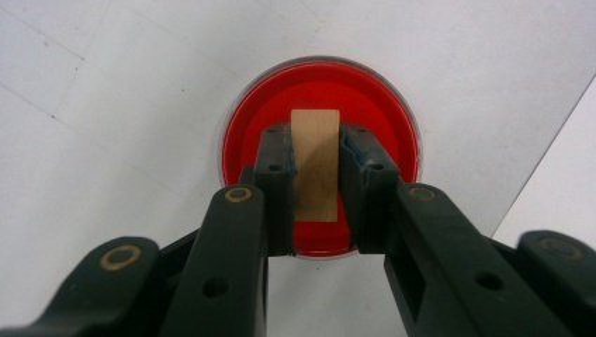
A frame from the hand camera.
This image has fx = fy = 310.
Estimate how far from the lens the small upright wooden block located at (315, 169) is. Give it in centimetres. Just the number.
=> 10.4
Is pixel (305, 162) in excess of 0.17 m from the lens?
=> No
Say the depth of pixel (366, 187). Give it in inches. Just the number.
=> 3.2
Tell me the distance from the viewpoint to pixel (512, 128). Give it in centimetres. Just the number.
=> 12.6
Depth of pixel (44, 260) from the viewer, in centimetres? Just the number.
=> 14.9
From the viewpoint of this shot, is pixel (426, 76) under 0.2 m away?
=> Yes
